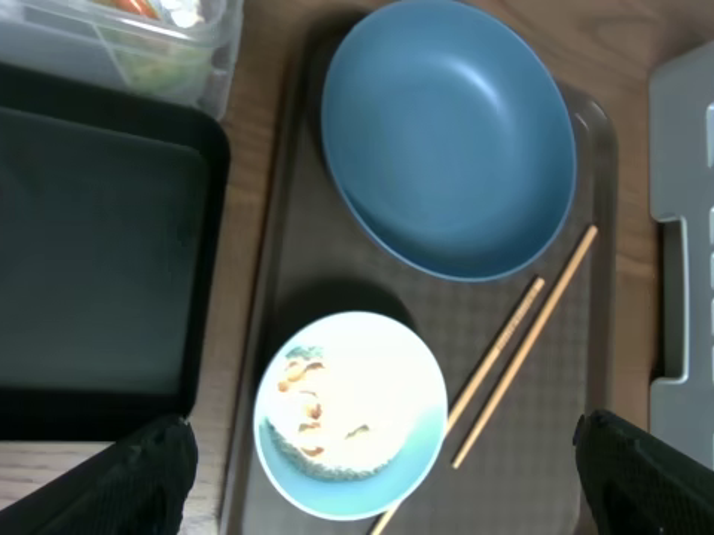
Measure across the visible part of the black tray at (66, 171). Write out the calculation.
True size ≈ 19.4 cm
Opposite edges: (65, 80), (65, 439)
Apparent size = 439 - 80 = 359 px
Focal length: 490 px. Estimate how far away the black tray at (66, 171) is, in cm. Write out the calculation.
Depth = focal length · true size / apparent size = 490 · 19.4 / 359 = 26.5 cm
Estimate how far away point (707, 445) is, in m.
0.39
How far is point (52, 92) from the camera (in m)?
0.26
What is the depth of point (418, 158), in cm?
37.1
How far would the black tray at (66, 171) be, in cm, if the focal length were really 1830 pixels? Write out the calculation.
Depth = focal length · true size / apparent size = 1830 · 19.4 / 359 = 98.9 cm
